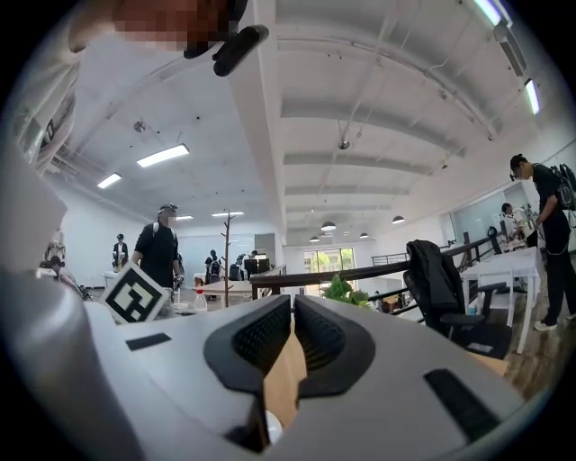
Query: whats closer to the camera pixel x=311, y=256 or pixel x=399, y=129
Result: pixel x=399, y=129
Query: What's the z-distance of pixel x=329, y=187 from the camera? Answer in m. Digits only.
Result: 4.87
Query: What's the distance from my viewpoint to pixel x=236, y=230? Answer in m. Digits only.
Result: 5.87
